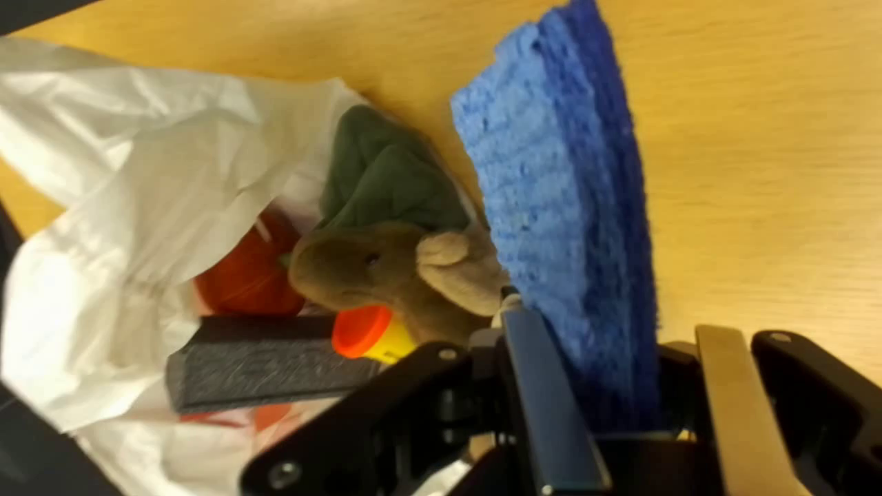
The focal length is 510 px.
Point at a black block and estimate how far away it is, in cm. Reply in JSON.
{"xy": [269, 366], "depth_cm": 29.5}
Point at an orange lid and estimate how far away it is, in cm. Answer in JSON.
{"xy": [366, 334], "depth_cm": 27.7}
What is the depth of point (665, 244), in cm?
25.9
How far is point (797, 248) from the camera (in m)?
0.235
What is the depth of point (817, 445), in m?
0.098
